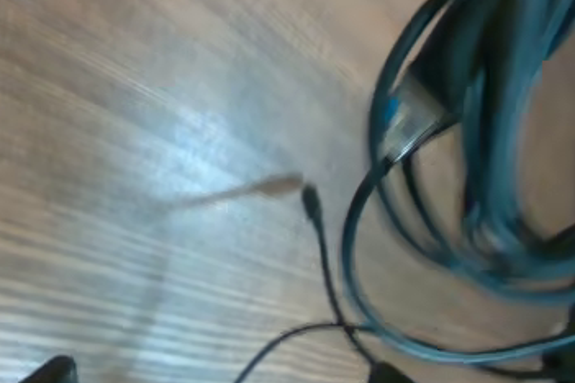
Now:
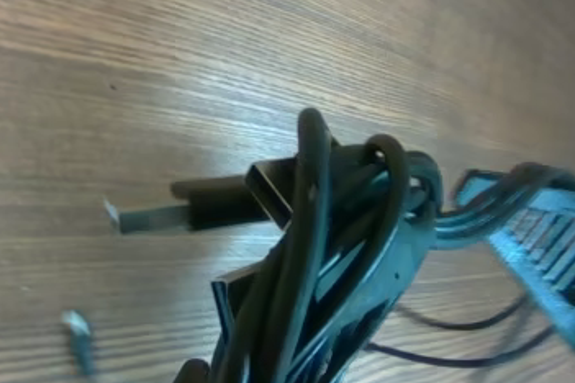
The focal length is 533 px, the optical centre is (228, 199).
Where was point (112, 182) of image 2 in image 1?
[47, 11]
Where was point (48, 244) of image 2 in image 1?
out of view
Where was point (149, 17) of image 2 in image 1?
out of view
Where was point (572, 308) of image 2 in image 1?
moved
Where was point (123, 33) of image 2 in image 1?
out of view
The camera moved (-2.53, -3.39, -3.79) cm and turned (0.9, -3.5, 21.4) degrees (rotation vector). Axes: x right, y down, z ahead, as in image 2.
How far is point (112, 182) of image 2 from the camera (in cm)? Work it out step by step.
Same point in image 1: (47, 11)
Lens distortion: small
With the camera's turn undone = (47, 11) rotated by (-0.9, 3.5, -21.4) degrees = (30, 95)
Parallax in y = 95 − 182 = -87 px
Pixels from centre = 95 − 199 = -104 px
Depth = (focal length × move down − pixels from centre × move ahead) / parallax = (533 × (-3.39) − (-104) × (-3.79)) / (-87) = (-1806.87 − 394.16) / (-87) = -2201.03 / (-87) = 25.3 cm
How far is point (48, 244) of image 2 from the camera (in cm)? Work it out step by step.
Same point in image 1: out of view, so can't triangulate
Depth ≈ 23.6 cm
